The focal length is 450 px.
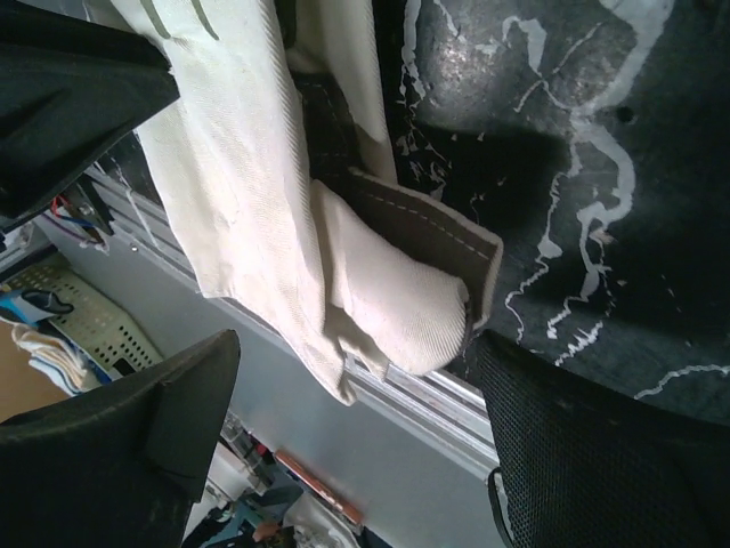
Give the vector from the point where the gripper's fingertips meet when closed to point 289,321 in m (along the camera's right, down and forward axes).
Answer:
(-0.034, 0.001, 0.063)

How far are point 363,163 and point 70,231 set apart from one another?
1.720 ft

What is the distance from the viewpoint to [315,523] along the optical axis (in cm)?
89.3

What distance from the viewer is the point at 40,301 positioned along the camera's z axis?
2.138ft

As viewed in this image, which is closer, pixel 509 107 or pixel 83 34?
pixel 509 107

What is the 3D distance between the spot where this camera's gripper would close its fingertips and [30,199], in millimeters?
135

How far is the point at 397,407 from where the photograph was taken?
11.33 inches

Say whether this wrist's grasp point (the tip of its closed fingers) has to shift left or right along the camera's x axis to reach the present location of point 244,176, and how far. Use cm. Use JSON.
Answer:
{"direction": "left", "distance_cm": 4.4}

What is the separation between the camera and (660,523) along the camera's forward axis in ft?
0.198

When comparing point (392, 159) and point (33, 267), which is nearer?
point (392, 159)

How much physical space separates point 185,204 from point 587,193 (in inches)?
7.41

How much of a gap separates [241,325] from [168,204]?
172mm

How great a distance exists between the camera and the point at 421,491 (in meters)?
0.379

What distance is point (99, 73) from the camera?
0.151 metres

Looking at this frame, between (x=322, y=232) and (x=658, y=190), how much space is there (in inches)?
3.53

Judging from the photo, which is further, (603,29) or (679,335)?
(679,335)

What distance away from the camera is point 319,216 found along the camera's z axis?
0.448ft

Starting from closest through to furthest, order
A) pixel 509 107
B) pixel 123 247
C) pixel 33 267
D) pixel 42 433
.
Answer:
pixel 42 433, pixel 509 107, pixel 123 247, pixel 33 267

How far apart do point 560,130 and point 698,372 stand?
0.275 ft

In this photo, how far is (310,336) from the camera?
0.194 meters

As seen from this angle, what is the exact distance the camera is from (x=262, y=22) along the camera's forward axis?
102mm

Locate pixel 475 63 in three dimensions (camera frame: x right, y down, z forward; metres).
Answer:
(0.027, -0.053, 0.109)

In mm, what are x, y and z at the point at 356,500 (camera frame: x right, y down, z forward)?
(-12, 288, 579)

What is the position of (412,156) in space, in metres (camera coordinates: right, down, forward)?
(0.015, -0.039, 0.142)

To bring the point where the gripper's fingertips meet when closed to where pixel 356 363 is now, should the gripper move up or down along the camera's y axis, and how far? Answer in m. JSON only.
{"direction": "down", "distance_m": 0.034}

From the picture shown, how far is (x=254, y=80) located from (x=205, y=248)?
14.2 centimetres

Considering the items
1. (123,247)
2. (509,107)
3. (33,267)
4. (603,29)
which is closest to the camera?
(603,29)
